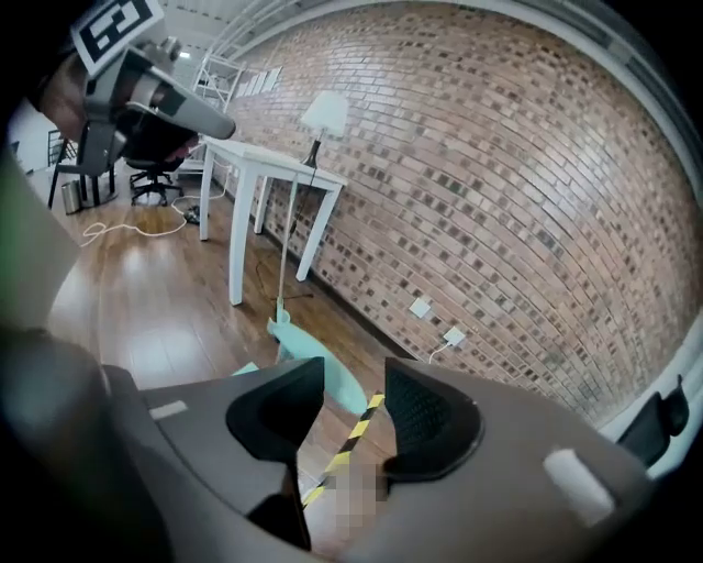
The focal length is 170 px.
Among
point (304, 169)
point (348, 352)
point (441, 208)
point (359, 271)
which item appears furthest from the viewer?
point (359, 271)

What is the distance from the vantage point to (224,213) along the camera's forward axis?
1474 millimetres

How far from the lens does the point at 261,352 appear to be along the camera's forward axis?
0.70 m

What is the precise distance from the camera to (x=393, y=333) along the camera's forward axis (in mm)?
1019

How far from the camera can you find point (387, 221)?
0.86 m

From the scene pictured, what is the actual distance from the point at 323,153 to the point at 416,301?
1108 millimetres

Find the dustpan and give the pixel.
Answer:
(328, 374)

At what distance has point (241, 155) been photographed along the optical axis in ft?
1.36

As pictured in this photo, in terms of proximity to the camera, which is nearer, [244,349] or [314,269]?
[244,349]

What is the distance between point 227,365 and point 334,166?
1.22 meters

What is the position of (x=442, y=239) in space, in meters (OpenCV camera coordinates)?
(0.433, -0.190, 0.742)

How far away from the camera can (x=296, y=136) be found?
100.7cm

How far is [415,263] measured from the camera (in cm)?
84.3

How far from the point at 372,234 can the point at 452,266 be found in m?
0.46

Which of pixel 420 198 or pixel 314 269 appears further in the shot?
pixel 314 269

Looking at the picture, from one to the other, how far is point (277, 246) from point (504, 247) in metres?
1.60

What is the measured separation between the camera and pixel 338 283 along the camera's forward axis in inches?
45.02

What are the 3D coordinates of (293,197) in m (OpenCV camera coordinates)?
(-0.252, -0.342, 0.640)
